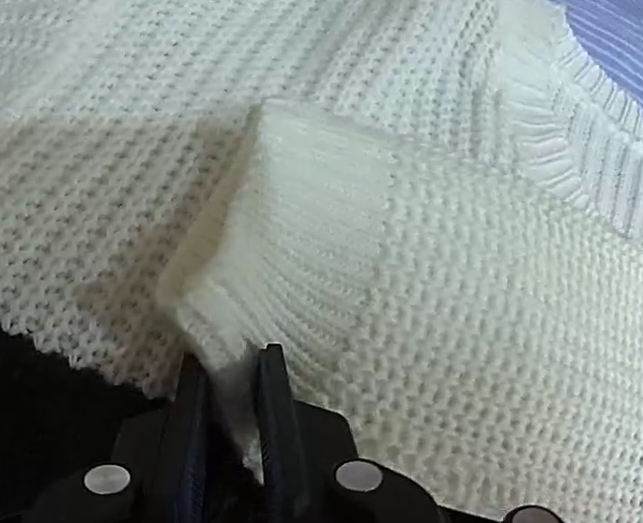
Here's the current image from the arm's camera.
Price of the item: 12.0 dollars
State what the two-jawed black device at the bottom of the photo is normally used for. It is used for gripping and holding objects.
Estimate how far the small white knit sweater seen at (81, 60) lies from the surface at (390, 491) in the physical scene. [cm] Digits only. 11.9
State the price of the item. 12.0 dollars
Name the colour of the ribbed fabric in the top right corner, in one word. Blue
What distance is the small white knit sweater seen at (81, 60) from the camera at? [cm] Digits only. 12.8
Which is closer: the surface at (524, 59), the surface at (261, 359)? surface at (261, 359)
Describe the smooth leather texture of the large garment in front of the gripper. It's knitted, not smooth leather.
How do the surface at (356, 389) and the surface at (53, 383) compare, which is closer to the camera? surface at (53, 383)
